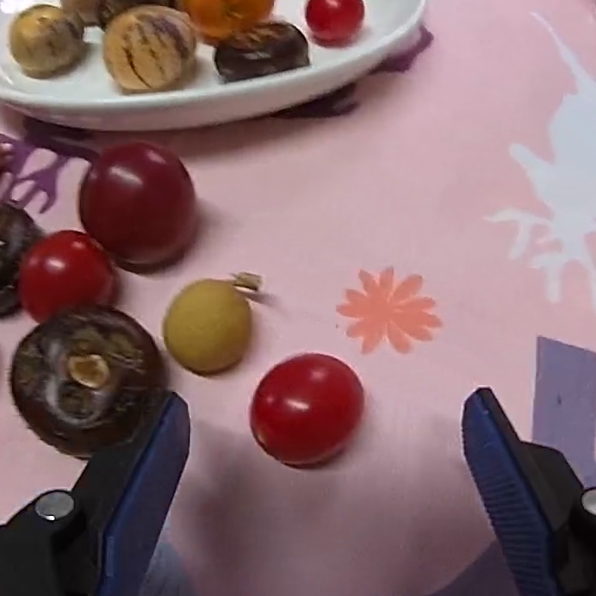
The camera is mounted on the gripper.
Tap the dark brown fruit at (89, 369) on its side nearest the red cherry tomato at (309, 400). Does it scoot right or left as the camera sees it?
left
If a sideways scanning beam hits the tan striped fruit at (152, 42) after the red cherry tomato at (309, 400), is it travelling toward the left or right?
left
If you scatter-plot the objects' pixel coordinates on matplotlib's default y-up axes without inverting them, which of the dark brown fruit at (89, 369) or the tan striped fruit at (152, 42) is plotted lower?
the tan striped fruit
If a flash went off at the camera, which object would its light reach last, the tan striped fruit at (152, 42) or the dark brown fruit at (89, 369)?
the tan striped fruit
